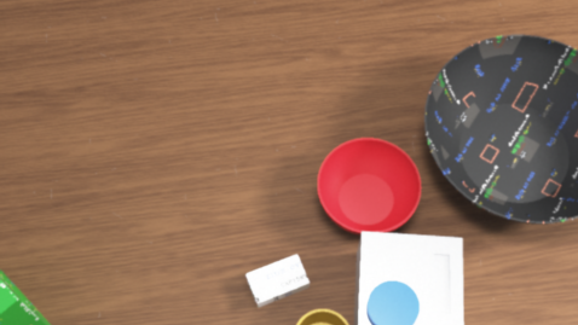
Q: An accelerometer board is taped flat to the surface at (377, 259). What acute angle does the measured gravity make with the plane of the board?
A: roughly 90°
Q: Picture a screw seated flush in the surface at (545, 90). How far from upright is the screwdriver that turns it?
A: roughly 48°
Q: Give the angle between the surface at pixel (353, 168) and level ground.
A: roughly 43°
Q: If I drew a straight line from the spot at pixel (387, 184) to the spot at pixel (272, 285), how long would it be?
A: roughly 18 centimeters
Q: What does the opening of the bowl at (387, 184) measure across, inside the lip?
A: roughly 11 centimeters
